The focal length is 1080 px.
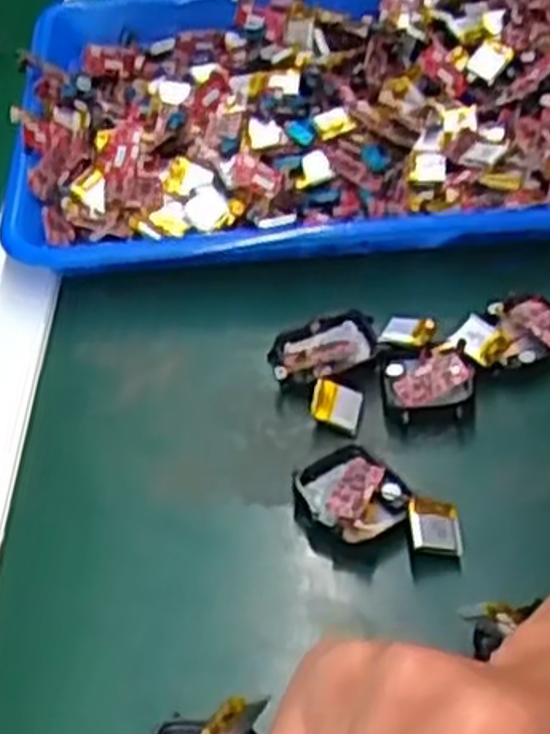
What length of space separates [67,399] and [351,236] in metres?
0.150

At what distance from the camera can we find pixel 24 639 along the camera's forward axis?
39.5 cm

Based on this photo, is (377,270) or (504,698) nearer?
(504,698)

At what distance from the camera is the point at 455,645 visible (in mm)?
389

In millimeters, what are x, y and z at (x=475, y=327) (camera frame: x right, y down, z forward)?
(85, -16, 466)

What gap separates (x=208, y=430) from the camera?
1.523 ft

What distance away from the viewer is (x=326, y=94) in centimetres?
58.8

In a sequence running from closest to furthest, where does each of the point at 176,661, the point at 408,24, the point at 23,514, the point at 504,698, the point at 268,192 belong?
the point at 504,698
the point at 176,661
the point at 23,514
the point at 268,192
the point at 408,24

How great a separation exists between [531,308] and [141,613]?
0.219 meters

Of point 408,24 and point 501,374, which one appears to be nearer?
point 501,374

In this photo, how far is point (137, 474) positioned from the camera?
0.442 metres

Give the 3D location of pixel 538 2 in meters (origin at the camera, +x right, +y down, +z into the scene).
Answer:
(0.145, -0.201, 0.625)

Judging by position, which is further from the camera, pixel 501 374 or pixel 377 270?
pixel 377 270

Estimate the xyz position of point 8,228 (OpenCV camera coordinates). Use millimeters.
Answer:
(-126, -65, 513)

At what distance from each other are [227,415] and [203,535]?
6.8 centimetres

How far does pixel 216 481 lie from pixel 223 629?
0.067 meters

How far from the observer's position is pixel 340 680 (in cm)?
25.7

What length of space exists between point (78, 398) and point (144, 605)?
0.384ft

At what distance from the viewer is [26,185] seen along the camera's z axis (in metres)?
0.542

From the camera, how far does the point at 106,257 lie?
508 millimetres

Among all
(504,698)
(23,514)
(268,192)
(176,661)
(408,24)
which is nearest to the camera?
(504,698)

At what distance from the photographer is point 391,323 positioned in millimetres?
478

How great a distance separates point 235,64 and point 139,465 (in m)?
0.289
